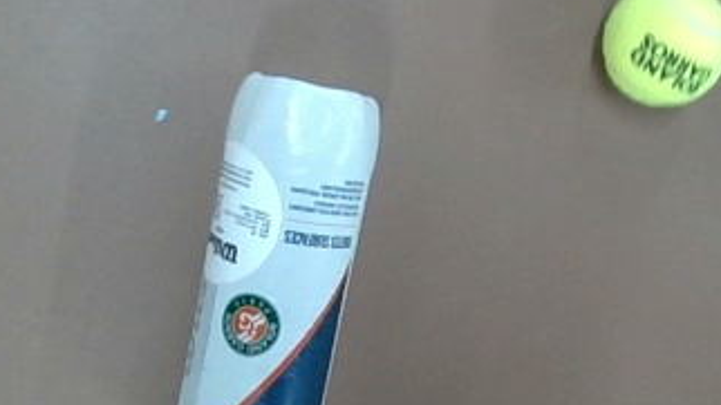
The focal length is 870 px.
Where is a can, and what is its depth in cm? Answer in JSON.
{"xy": [301, 146], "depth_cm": 40.8}
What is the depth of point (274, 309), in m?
0.413
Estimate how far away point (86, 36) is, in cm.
43.9
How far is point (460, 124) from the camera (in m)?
0.492
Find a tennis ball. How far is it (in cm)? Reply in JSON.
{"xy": [668, 30], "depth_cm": 45.0}
